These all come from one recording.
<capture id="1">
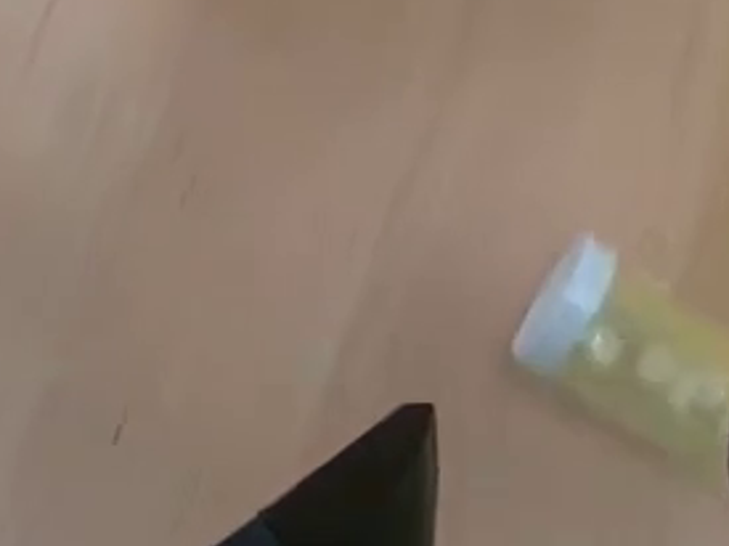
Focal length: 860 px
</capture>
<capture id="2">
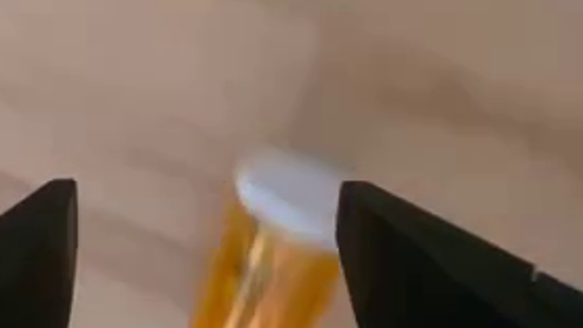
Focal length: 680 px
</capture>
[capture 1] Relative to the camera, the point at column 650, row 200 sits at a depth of 171mm.
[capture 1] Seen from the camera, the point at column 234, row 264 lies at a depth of 174mm.
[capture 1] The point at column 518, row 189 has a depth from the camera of 173mm.
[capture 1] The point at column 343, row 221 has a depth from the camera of 174mm.
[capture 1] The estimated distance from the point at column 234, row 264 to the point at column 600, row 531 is 90mm.
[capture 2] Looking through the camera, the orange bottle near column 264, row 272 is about 225mm away.
